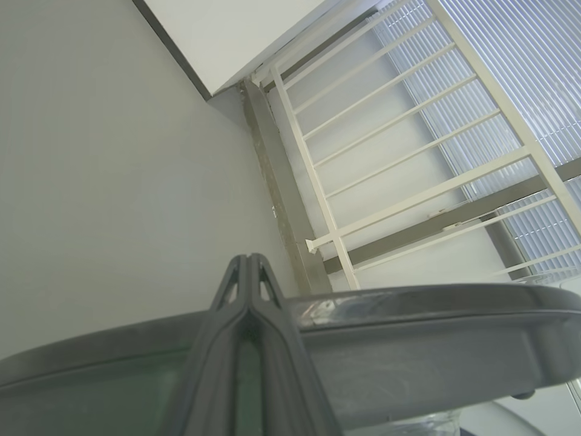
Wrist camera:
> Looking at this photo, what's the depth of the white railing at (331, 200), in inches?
approximately 47 inches
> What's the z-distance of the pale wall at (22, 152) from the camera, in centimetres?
approximately 53 centimetres
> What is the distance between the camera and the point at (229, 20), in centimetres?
approximately 100 centimetres
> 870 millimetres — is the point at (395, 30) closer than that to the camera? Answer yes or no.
no
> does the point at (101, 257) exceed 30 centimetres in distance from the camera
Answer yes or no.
yes
